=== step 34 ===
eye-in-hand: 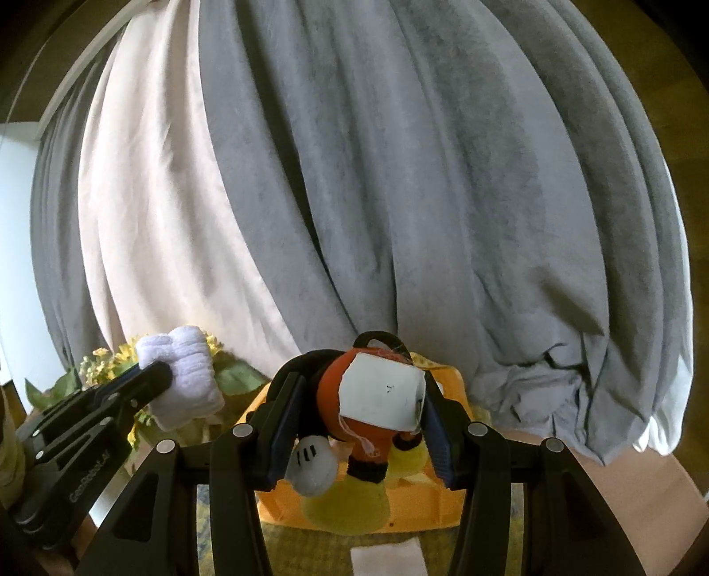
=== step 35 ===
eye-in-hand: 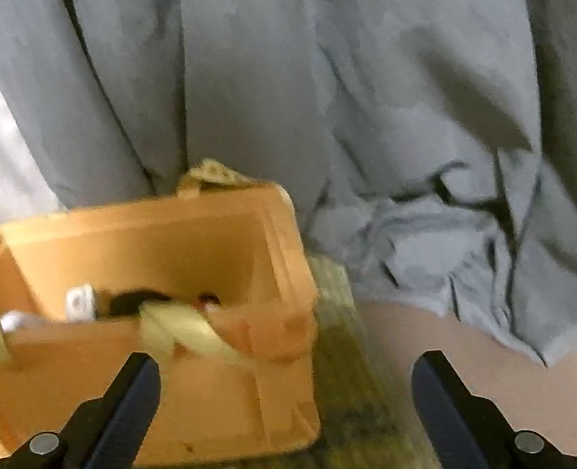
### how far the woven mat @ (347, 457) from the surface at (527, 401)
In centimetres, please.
17.1

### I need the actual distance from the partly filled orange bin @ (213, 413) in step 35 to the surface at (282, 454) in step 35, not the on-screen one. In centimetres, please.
6.6

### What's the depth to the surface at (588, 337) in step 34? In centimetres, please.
29.3

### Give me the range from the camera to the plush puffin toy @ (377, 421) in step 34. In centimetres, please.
9.1

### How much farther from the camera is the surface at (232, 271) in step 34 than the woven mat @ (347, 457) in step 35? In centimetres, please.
16.9

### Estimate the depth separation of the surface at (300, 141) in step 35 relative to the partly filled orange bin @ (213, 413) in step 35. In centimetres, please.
11.3

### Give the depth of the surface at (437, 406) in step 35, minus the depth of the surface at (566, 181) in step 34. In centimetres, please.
-13.2

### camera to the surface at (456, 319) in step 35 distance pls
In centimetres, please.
41.8

